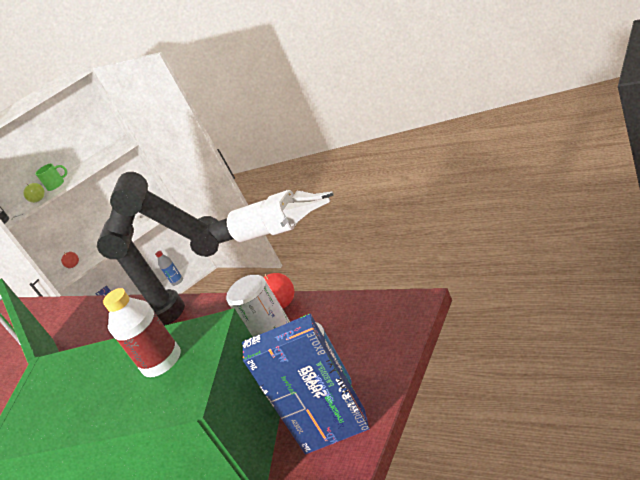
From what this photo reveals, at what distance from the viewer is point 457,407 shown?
2.154m

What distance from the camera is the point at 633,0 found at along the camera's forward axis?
115.67 inches

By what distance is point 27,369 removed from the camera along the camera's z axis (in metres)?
1.155

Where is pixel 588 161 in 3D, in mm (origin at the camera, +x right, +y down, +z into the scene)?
(969, -283, 2787)

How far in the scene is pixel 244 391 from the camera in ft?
3.371

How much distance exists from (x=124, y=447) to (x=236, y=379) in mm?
162

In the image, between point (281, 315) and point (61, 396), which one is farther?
point (281, 315)

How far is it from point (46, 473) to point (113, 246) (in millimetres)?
420

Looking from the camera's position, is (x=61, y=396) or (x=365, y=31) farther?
(x=365, y=31)

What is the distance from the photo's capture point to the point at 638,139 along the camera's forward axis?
1.891 metres

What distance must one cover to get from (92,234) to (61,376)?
81.83 inches

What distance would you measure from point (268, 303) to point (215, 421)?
270mm

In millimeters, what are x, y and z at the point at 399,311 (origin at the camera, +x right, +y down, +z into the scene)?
(122, 109, 1183)

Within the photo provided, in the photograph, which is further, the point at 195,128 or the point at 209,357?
the point at 195,128

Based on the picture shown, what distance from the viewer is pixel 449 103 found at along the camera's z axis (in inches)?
133.05

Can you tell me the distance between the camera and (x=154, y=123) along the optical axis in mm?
2789

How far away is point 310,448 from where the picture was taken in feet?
3.376

